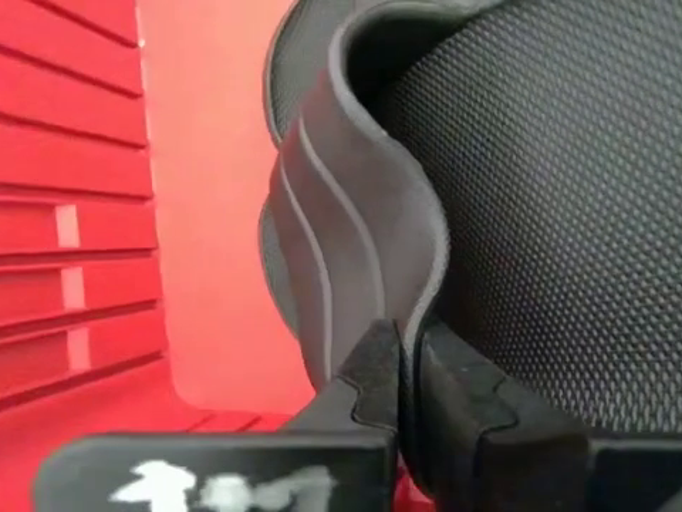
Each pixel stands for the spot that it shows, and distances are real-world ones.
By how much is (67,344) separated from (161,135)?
12.7cm

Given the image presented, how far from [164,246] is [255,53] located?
12.3cm

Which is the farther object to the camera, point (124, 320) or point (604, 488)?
point (124, 320)

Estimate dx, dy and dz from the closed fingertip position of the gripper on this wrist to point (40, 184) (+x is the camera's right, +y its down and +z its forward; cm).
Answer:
(-15.8, -5.3, 11.4)

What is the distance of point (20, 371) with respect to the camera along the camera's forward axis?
8.20 inches

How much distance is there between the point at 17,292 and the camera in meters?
0.211

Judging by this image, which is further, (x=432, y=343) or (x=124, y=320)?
(x=124, y=320)

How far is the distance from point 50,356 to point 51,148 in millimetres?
101

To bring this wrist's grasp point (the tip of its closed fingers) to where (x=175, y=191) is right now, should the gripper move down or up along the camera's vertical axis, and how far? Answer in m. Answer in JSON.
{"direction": "up", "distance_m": 0.057}

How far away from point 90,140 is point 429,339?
0.234m

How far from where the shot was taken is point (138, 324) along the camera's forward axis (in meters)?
0.266

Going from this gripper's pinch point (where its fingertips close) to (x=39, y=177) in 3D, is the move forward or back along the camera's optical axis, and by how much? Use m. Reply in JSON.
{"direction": "forward", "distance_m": 0.114}

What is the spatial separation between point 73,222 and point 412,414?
0.704 ft

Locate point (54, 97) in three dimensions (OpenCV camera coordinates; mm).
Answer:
(-142, -79, 232)

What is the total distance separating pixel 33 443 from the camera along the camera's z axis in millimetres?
207

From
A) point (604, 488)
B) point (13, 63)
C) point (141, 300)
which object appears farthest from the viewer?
point (141, 300)

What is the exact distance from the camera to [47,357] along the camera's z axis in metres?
0.219

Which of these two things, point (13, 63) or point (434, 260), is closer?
point (434, 260)

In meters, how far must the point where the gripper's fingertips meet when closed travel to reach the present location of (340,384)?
0.041

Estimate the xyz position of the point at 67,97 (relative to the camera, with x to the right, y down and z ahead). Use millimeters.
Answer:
(-139, -81, 238)

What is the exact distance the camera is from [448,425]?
0.231 ft

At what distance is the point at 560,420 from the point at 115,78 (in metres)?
0.284

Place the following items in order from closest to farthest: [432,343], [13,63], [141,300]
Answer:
[432,343] < [13,63] < [141,300]

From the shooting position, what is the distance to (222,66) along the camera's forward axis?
0.254m

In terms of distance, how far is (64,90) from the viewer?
0.778 ft

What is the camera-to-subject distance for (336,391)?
67 millimetres

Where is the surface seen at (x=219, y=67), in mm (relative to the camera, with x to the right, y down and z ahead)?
(-66, -103, 254)
